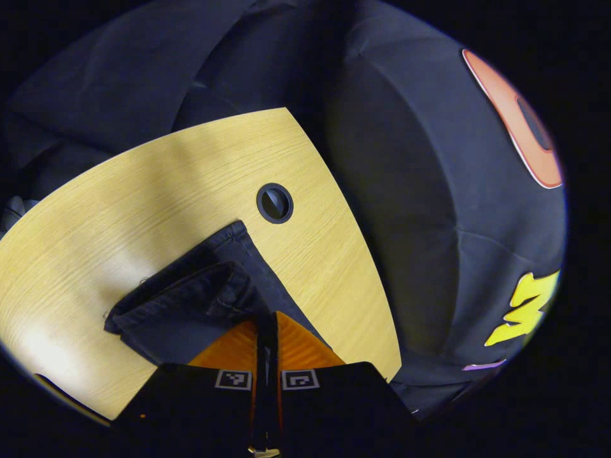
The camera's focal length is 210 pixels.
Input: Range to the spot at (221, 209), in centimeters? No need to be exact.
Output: 20 cm or so.
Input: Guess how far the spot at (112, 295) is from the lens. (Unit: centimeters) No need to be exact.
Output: It's about 11 cm away.
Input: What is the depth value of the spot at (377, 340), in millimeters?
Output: About 413 mm from the camera.
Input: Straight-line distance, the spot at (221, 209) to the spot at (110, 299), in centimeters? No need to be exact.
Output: They're about 16 cm apart.
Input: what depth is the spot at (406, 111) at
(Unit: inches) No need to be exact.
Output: Close to 9 in.
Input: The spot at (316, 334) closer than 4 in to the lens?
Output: No
